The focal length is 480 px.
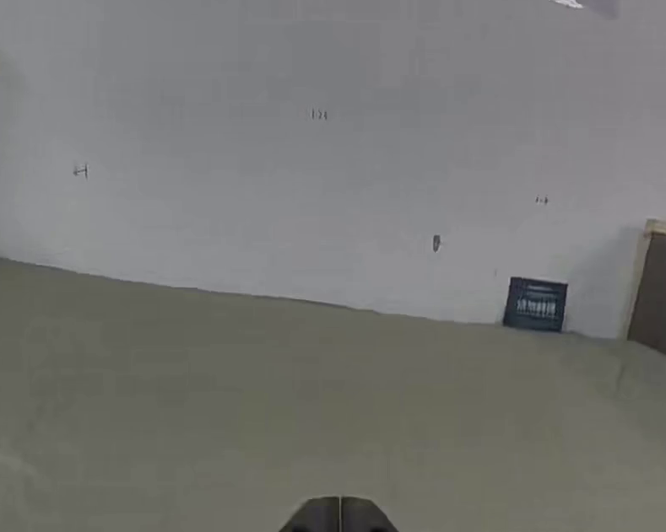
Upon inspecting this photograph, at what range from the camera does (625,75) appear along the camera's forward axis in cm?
110.9

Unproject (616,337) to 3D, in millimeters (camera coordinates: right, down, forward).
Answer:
(811, 198, 1206)

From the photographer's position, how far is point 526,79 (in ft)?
3.70

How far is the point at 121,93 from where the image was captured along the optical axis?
1.16 metres

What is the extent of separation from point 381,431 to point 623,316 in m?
0.99

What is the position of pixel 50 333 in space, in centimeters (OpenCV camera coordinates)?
(-48.8, 11.1, 73.1)

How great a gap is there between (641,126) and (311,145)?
91.8 cm

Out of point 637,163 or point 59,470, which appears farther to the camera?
point 637,163

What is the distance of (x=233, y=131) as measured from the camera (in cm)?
117.0

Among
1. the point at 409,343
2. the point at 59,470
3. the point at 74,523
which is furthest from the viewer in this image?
the point at 409,343

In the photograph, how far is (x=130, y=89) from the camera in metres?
1.15

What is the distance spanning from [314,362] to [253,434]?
0.848ft

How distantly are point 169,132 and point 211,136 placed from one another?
0.381 ft

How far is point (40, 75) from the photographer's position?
1.15 m

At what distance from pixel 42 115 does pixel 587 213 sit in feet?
5.05

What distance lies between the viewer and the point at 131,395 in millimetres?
582

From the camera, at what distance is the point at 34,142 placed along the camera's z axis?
3.879ft

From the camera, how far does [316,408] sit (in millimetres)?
629

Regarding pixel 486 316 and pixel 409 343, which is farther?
pixel 486 316

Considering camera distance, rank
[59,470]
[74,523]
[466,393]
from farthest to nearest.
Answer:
[466,393] → [59,470] → [74,523]

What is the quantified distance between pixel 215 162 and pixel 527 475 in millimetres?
1003

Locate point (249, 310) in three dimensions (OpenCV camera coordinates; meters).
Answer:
(-0.183, 0.097, 1.038)

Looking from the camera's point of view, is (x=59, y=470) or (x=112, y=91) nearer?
(x=59, y=470)
